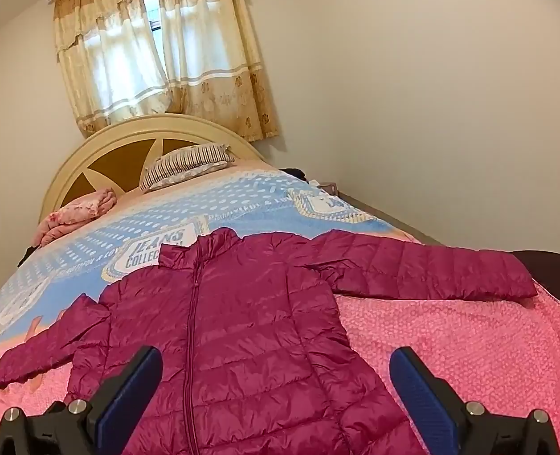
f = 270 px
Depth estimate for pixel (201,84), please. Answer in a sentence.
From the lens, pixel (201,84) is about 178.8 centimetres away.
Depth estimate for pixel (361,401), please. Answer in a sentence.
From the lens, pixel (361,401) is about 25.2 centimetres away.
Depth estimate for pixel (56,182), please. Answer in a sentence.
From the lens, pixel (56,182) is about 156.4 centimetres away.
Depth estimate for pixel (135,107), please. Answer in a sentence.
From the lens, pixel (135,107) is about 168.9 centimetres away.
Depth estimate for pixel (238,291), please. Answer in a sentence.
From the lens, pixel (238,291) is about 49.3 centimetres away.
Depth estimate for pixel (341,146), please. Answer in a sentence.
From the lens, pixel (341,146) is about 205.2 centimetres away.
